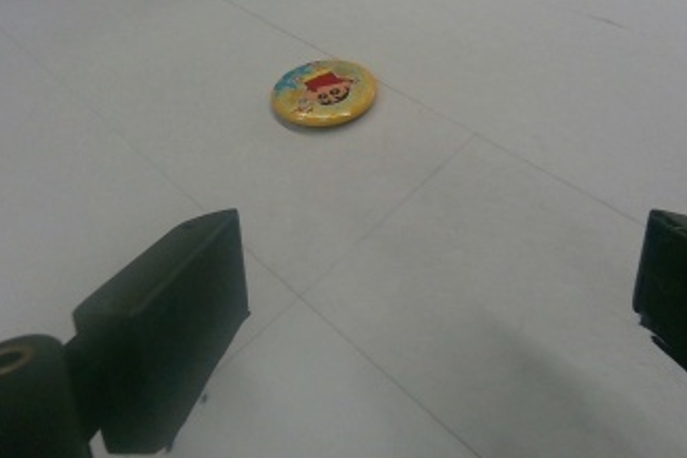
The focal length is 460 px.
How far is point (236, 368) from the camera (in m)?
0.127
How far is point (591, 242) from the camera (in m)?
0.151
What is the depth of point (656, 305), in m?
0.088
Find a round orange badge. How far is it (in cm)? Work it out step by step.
Pixel: (326, 91)
Edges: (272, 94), (375, 94)
Size in pixels = 375 − 272 = 103 px
Physical size ≈ 4.3 cm
Distance from the camera = focal length × physical size ÷ size in pixels = 460 × 4.3 ÷ 103 = 19.2 cm
